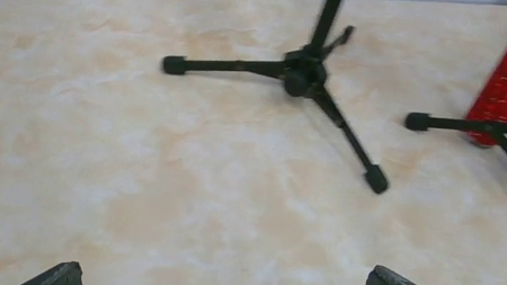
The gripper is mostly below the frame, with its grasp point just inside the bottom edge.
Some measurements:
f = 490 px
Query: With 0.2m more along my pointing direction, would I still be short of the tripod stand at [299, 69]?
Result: yes
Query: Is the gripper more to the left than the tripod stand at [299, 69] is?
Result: yes
